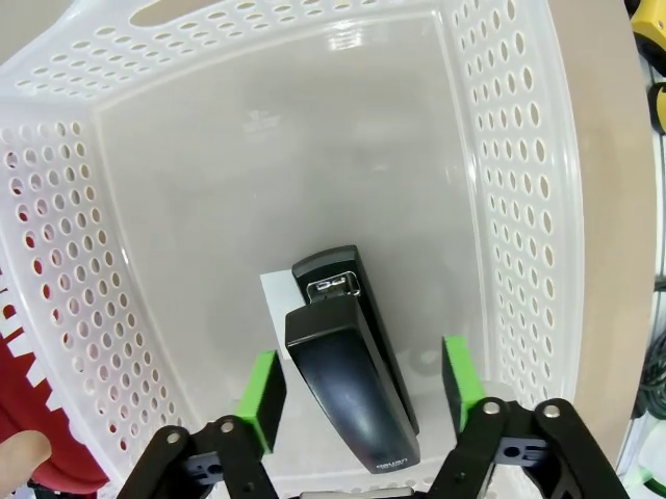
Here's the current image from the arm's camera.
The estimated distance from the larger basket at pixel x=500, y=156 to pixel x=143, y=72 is 16 cm.
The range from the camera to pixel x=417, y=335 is 19 cm.
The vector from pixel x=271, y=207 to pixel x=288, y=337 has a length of 7 cm.
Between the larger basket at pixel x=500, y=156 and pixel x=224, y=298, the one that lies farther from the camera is pixel x=224, y=298.
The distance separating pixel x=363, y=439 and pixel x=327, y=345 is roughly 6 cm.
